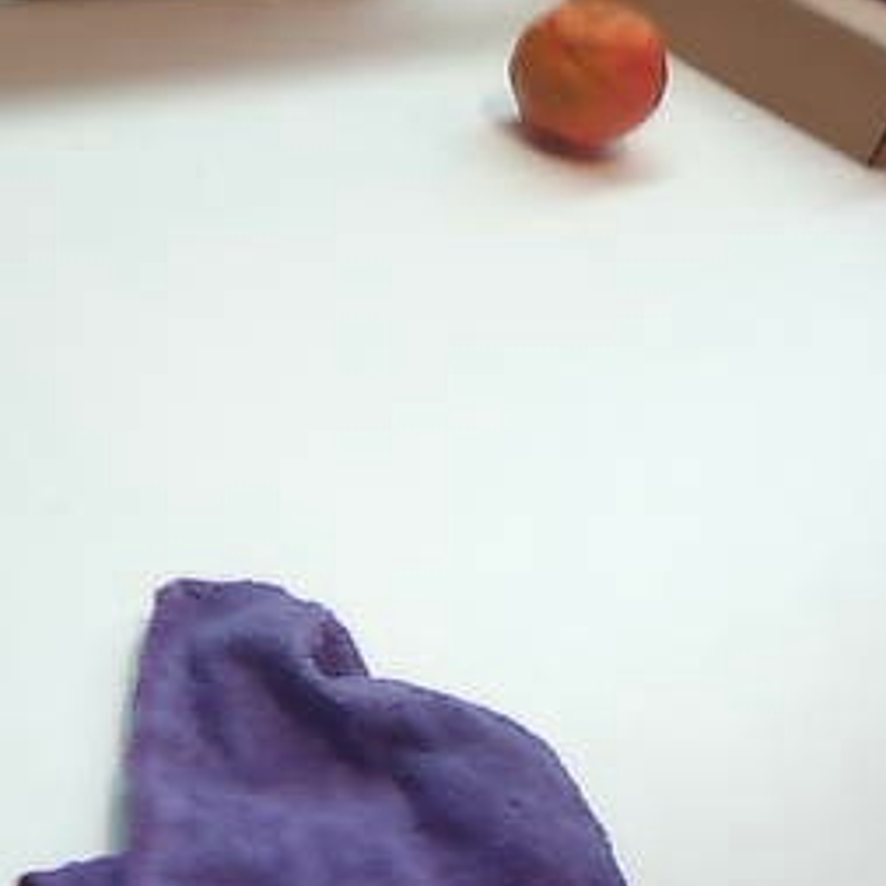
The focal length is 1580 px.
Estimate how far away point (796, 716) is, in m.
0.502
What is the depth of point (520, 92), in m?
0.864
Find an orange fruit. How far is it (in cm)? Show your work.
Pixel: (593, 57)
Edges: (513, 71), (667, 71)
Size in the image = 667 - 513 = 154 px
Real size ~ 8.0 cm
Distance from the camera = focal length * real size / size in the image = 1580 * 8.0 / 154 = 82.1 cm
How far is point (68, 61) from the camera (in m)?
0.821
